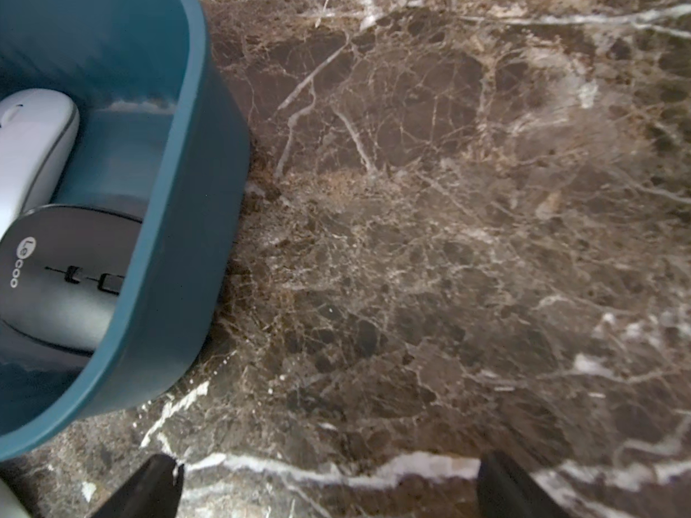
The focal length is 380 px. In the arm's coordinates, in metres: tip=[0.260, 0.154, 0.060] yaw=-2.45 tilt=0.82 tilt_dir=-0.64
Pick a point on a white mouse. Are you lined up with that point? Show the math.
White mouse: at (3, 173)
Where the gripper would land if lowered straight down: (356, 452)
Error right in the picture ≈ -0.171 m
Error up in the picture ≈ 0.114 m
Picture right, in the arm's axes = (cos(yaw), sin(yaw)) = (cos(-2.45), sin(-2.45)) = (-0.770, -0.638)
Picture up, in the arm's axes = (-sin(yaw), cos(yaw)) = (0.638, -0.770)
Move = error right × picture right + error up × picture up = -0.171 × (-0.770, -0.638) + 0.114 × (0.638, -0.770) = (0.204, 0.021) m
Target = tip + move = (0.260, 0.154) + (0.204, 0.021) = (0.464, 0.175) m
Length of the move = √(0.204² + 0.021²) = 0.205 m
Lined up (within 0.02 m)? 0.205 ≥ 0.02, so no
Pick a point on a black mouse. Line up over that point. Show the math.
Black mouse: at (62, 255)
Where the gripper would land if lowered straight down: (356, 452)
Error right in the picture ≈ -0.112 m
Error up in the picture ≈ 0.067 m
Picture right, in the arm's axes = (cos(yaw), sin(yaw)) = (cos(-2.45), sin(-2.45)) = (-0.770, -0.638)
Picture up, in the arm's axes = (-sin(yaw), cos(yaw)) = (0.638, -0.770)
Move = error right × picture right + error up × picture up = -0.112 × (-0.770, -0.638) + 0.067 × (0.638, -0.770) = (0.129, 0.020) m
Target = tip + move = (0.260, 0.154) + (0.129, 0.020) = (0.389, 0.174) m
Length of the move = √(0.129² + 0.020²) = 0.131 m
Already lined up (within 0.02 m)? 0.131 ≥ 0.02, so no
